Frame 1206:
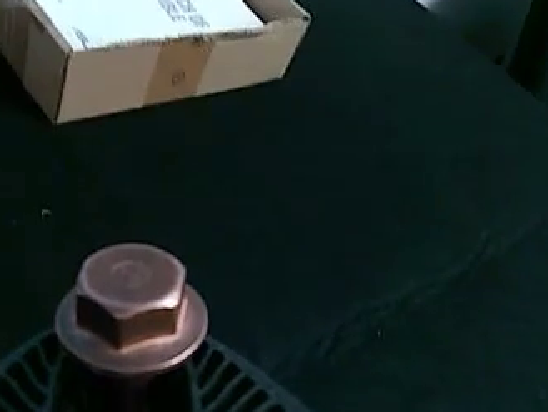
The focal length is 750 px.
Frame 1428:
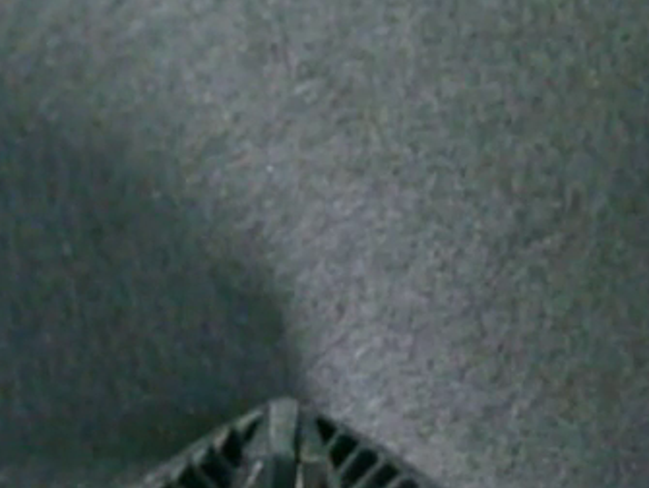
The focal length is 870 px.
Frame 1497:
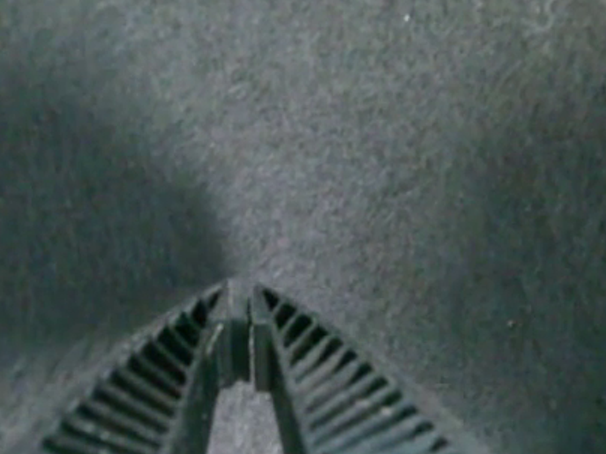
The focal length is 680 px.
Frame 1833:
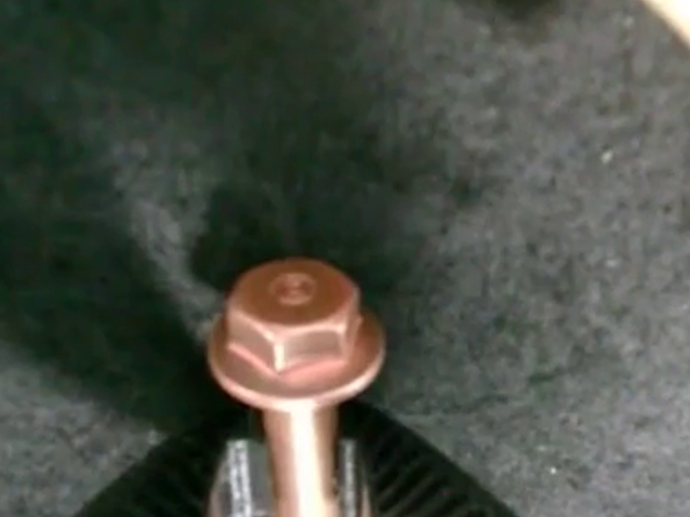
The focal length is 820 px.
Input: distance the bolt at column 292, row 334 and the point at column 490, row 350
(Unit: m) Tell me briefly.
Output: Just about 0.045 meters.
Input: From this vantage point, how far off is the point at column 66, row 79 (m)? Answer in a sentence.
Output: Its depth is about 0.109 meters.
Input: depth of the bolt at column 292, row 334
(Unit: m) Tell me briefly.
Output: Around 0.099 meters.
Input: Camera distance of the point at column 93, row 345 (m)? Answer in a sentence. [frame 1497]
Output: I'd say 0.142 meters.
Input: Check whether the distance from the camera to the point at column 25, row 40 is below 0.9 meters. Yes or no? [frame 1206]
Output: yes
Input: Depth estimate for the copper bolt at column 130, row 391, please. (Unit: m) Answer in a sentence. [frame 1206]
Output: The camera is 0.111 meters from the copper bolt at column 130, row 391.
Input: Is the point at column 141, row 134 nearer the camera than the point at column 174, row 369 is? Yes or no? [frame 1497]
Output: no
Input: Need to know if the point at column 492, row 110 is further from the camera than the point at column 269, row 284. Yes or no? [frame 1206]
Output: yes
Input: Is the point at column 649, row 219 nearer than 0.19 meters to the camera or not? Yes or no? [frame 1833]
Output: yes
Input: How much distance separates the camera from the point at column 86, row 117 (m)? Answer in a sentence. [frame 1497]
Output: It's 0.144 meters away.
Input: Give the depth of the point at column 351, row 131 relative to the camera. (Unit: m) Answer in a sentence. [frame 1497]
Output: I'd estimate 0.151 meters.
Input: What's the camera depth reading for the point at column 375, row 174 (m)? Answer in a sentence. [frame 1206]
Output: The depth is 0.531 meters.
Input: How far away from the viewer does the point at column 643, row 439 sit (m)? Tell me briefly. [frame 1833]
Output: Estimated at 0.140 meters.
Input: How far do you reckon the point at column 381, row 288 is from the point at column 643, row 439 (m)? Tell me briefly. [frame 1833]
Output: Just about 0.056 meters.
